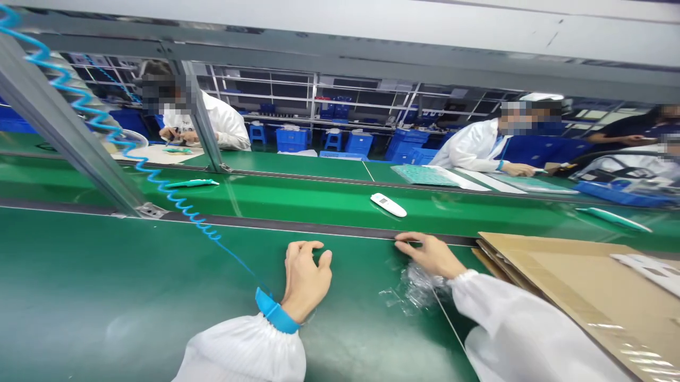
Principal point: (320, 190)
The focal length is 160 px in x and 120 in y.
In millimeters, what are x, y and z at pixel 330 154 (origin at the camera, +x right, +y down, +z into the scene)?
(125, -622, 2154)

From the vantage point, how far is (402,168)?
88.5cm

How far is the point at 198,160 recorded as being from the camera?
79.1 cm

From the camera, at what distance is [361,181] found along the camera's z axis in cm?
84.0

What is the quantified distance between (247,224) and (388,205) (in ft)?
1.380

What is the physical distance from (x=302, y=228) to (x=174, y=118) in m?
1.123

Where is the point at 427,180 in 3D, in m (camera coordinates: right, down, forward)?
(0.491, -0.064, 0.757)

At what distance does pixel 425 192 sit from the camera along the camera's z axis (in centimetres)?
137.0

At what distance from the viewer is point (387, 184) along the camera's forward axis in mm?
830

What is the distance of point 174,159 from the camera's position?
2.562ft

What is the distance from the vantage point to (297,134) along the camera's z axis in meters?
2.941

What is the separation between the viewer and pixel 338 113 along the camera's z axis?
17.713 ft

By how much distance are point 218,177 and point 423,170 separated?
3.335 ft

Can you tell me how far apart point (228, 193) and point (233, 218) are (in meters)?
0.424

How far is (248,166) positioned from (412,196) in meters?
1.338

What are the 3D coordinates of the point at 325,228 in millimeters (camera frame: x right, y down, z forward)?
(10, 129, 424)

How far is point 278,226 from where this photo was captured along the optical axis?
0.425m
